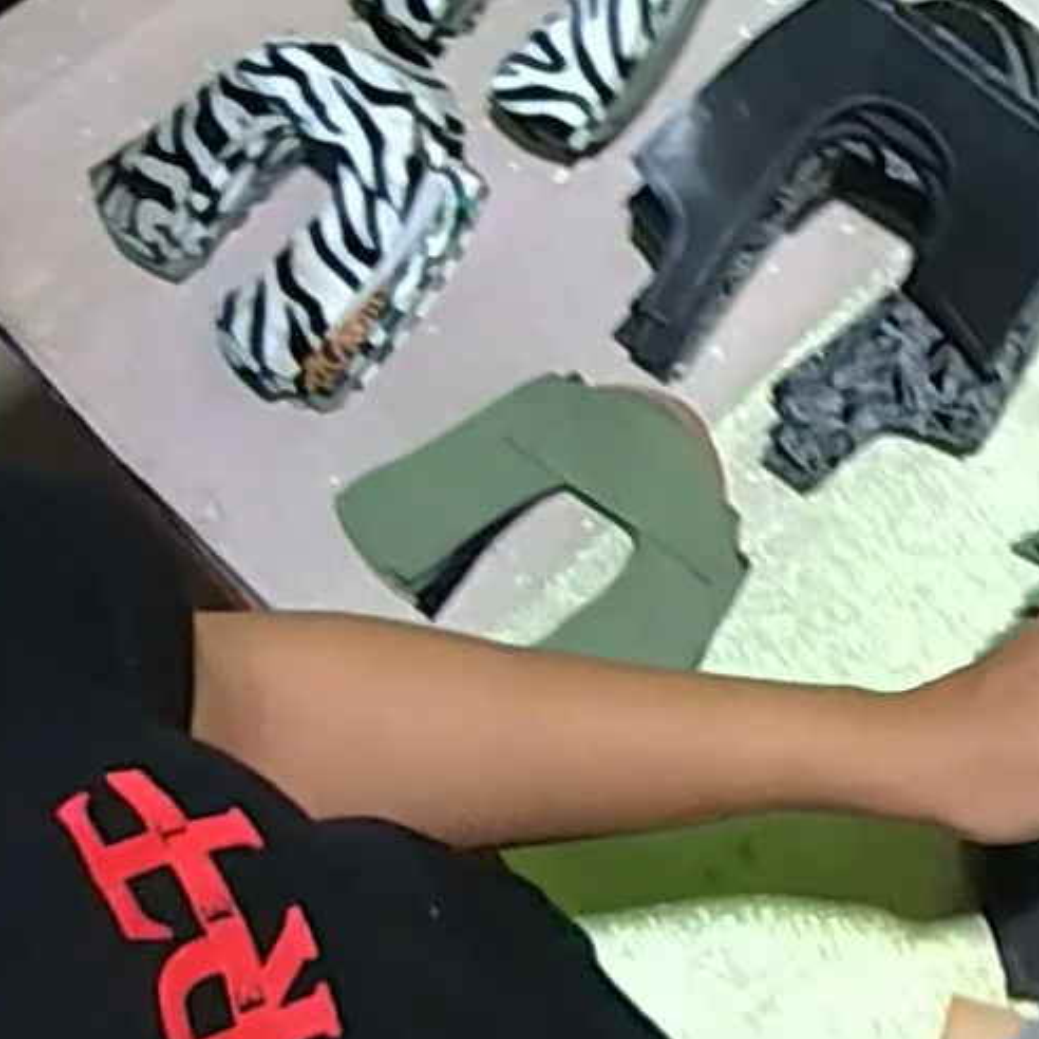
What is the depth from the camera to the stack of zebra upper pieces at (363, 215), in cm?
70.1
